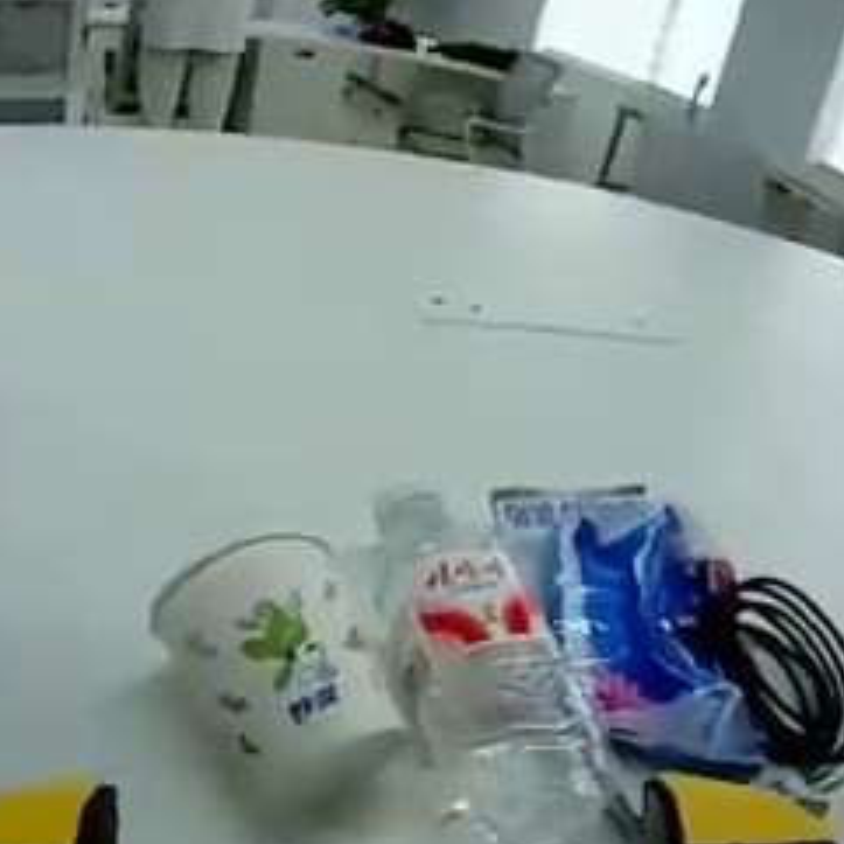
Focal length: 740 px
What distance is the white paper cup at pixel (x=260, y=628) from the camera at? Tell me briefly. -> Looks like 23.5 cm.
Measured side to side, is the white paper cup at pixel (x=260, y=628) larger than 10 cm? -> No
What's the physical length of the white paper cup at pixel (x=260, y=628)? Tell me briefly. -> I make the white paper cup at pixel (x=260, y=628) about 8.8 cm.
